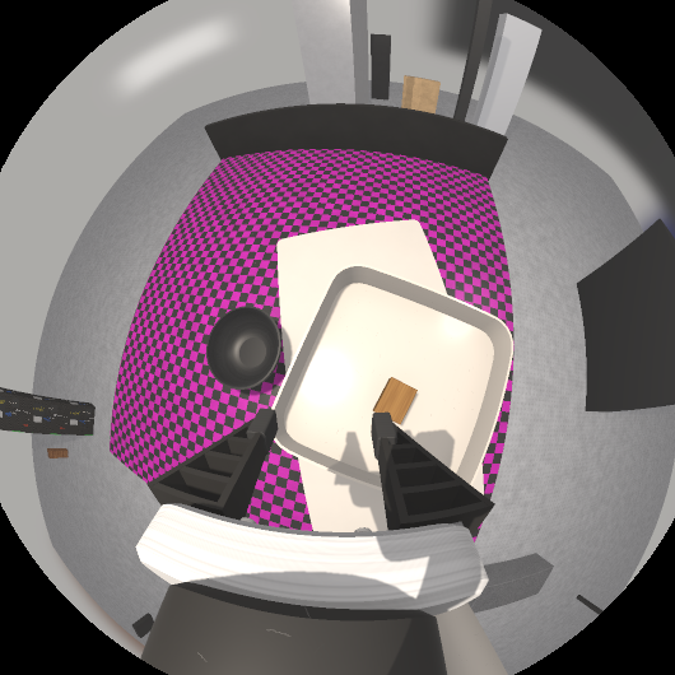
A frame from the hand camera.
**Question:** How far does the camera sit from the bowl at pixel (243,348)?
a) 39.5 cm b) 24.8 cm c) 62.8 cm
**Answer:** a

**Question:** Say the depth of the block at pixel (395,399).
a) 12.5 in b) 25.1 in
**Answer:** a

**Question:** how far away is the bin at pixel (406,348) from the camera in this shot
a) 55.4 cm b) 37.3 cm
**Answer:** b

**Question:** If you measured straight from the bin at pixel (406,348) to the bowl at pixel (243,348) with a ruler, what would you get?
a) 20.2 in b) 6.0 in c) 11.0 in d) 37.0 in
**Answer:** c

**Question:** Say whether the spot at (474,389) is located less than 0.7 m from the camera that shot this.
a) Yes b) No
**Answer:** a

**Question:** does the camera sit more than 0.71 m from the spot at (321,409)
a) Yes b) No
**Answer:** b

